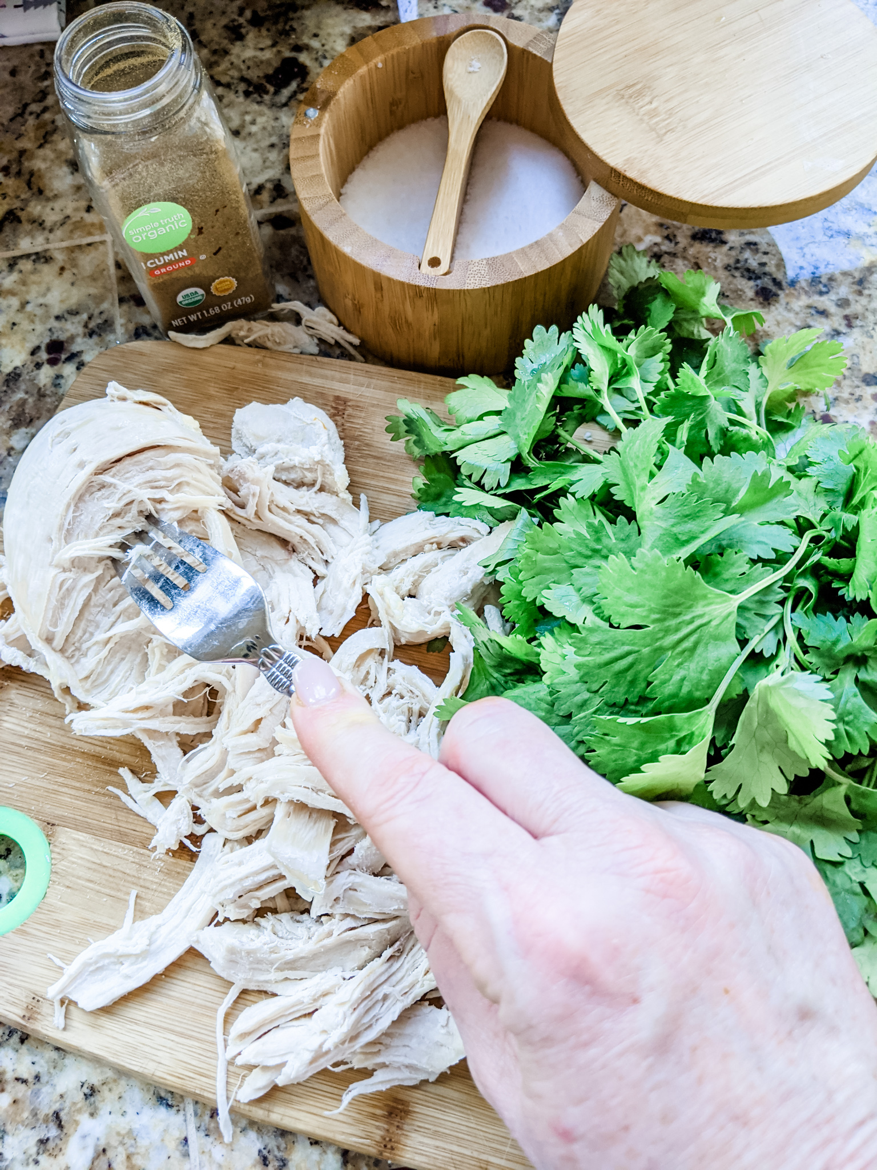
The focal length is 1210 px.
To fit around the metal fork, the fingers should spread 0.029m.
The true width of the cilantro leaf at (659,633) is 0.041m.
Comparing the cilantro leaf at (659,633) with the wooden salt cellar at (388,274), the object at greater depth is the wooden salt cellar.
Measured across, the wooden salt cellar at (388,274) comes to 0.115m.
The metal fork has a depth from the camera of 0.346m.
